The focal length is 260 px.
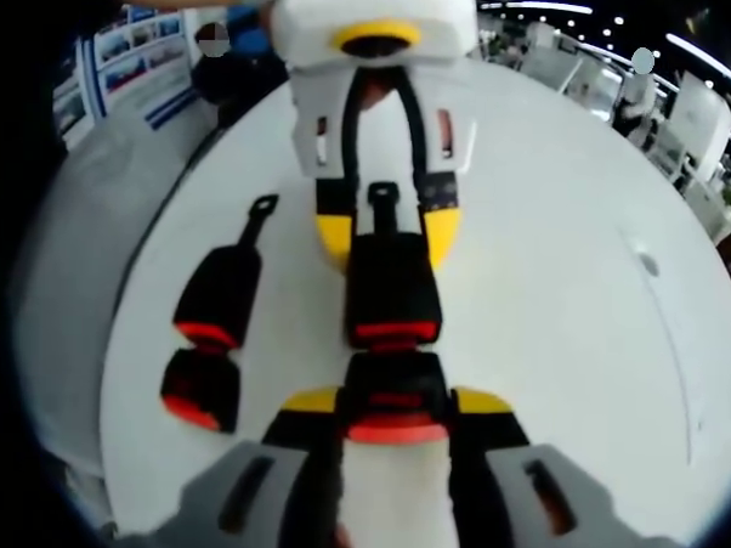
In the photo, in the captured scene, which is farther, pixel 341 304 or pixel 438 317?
pixel 341 304

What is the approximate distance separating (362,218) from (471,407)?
17.7 cm

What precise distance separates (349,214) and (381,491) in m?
0.16

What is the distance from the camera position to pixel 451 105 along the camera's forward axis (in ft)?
0.35

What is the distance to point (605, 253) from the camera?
0.612 ft

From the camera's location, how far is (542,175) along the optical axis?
26.7 cm

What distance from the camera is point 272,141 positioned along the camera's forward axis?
0.35 metres

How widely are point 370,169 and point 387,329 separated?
0.20 metres

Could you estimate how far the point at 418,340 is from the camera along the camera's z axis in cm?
13.7

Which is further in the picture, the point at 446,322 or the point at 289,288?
the point at 289,288

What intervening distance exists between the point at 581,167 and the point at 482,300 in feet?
1.21

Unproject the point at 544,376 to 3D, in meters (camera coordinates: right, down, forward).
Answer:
(0.119, 0.069, 0.132)

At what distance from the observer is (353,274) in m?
0.15

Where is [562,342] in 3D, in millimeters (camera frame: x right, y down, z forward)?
(144, 50, 143)

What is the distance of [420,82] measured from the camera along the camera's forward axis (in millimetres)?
99

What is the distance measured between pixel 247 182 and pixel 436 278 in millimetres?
252

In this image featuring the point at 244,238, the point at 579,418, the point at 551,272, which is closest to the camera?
the point at 579,418

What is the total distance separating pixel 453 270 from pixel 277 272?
5.39 inches

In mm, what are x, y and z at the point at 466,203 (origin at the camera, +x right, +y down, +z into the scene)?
(98, -70, 231)

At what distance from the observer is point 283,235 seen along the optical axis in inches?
8.67

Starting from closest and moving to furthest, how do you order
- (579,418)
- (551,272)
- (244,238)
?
(579,418) < (551,272) < (244,238)

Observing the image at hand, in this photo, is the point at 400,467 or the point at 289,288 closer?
the point at 400,467

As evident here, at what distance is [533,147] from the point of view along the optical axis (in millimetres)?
317
